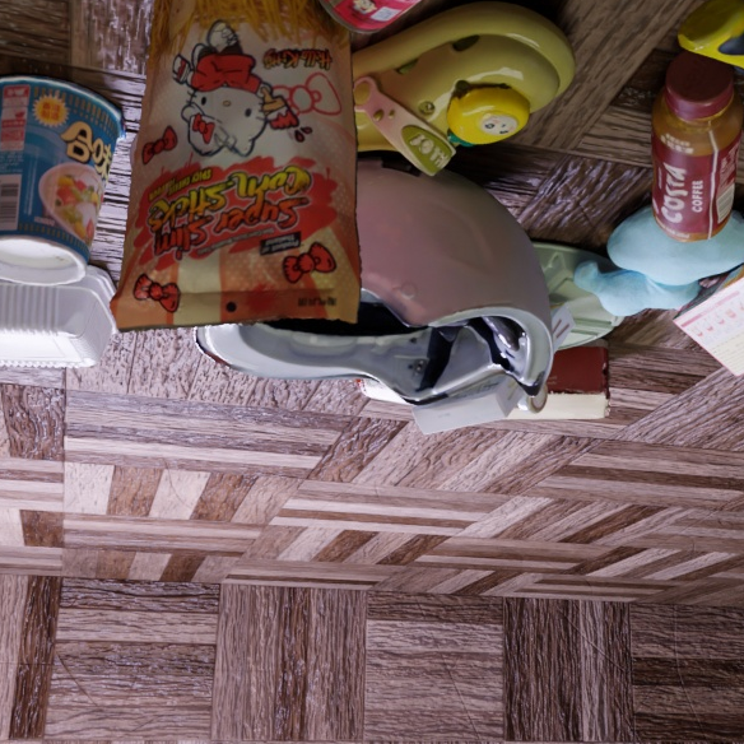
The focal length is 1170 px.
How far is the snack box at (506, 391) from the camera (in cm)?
97.7
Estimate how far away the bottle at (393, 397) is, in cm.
112.2
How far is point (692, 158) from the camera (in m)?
0.737
